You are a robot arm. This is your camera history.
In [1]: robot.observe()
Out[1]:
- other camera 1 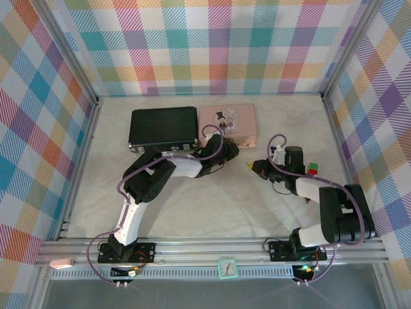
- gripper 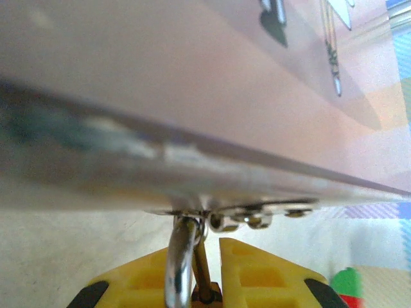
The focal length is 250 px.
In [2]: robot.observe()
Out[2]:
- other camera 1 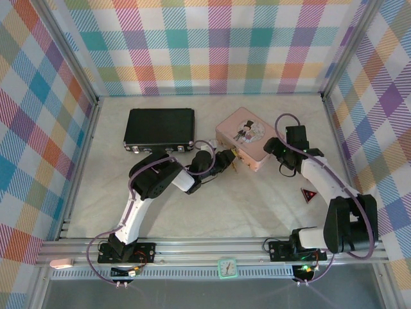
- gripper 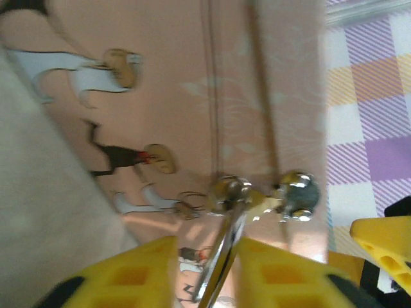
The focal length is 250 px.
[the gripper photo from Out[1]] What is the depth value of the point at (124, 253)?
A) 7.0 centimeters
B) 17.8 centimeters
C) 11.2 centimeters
C)
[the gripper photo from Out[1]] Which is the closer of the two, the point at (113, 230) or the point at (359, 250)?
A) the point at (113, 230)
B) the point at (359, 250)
A)
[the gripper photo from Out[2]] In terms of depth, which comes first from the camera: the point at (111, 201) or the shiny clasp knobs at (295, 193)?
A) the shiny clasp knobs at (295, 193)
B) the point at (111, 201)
A)
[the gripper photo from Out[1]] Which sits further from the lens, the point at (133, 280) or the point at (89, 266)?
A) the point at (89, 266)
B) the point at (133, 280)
A)
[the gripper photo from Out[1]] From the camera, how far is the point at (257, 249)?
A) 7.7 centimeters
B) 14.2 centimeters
A)
